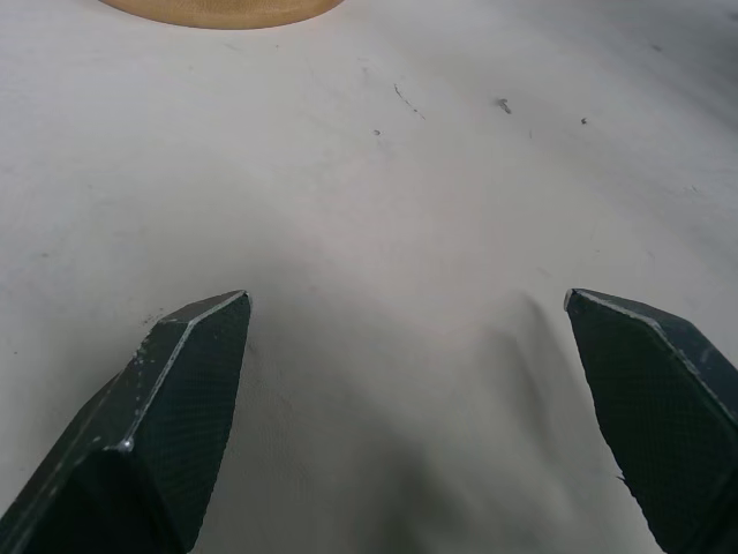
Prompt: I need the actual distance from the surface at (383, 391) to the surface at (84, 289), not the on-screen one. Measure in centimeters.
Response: 7

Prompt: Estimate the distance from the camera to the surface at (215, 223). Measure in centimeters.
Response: 12

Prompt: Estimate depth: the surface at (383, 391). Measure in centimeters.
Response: 10

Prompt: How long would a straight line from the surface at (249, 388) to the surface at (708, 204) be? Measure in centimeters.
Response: 16

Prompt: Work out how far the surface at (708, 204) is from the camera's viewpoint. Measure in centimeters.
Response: 16

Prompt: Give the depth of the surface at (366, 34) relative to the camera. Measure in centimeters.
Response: 18

